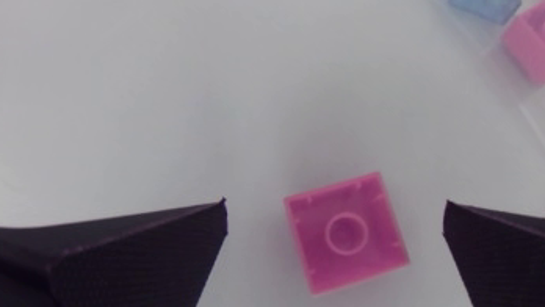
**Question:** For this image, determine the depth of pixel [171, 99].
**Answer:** 0.14 m

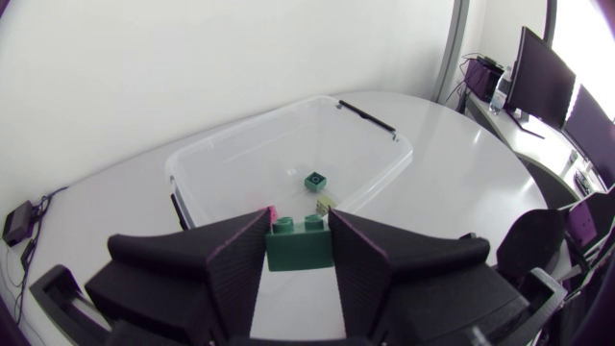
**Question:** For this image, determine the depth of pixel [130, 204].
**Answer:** 0.38 m

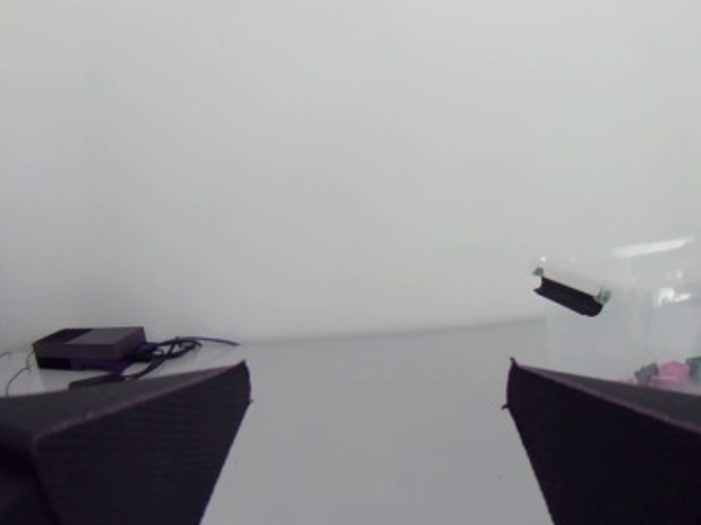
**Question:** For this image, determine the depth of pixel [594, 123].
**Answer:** 0.70 m

